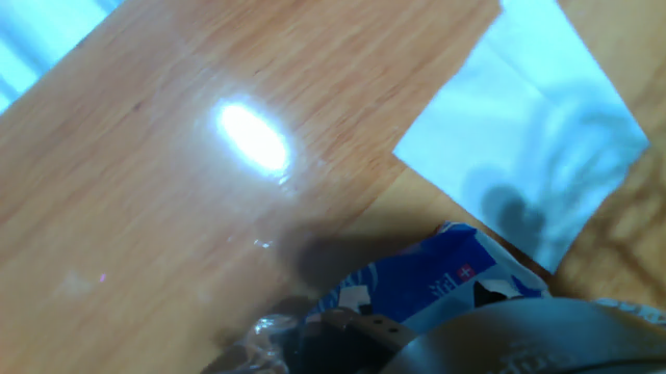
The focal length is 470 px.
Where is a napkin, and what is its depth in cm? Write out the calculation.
Position in the image: (526, 140)
Edge pixels: (470, 212), (590, 55)
Apparent span = √((590 - 470)² + (212 - 55)²) = 198 px
True span ≈ 11.6 cm
Depth = focal length · true span / apparent span = 470 · 11.6 / 198 = 27.5 cm
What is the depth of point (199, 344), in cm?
24.4
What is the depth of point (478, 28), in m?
0.265
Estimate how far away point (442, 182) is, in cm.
26.2
